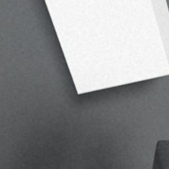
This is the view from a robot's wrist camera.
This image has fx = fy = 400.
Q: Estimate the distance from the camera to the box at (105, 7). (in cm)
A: About 16.6 centimeters.
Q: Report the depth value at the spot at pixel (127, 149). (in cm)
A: About 23.5 centimeters.
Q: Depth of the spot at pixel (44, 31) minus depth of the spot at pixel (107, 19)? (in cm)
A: About 5.5 centimeters.
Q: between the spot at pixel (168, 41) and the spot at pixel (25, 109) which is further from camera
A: The spot at pixel (25, 109).
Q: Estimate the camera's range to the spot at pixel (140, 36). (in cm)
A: About 16.7 centimeters.
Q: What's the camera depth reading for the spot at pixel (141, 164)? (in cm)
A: About 23.6 centimeters.
